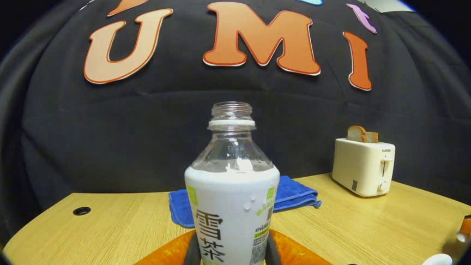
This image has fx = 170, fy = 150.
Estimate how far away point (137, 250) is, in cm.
12.2
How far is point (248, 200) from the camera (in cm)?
8.1
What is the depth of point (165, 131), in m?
0.25
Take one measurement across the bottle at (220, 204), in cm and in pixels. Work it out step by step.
Real size ≈ 4.6 cm
Edges: (190, 200), (272, 213)
Size in the image = √((272 − 190)² + (213 − 200)²) = 83 px
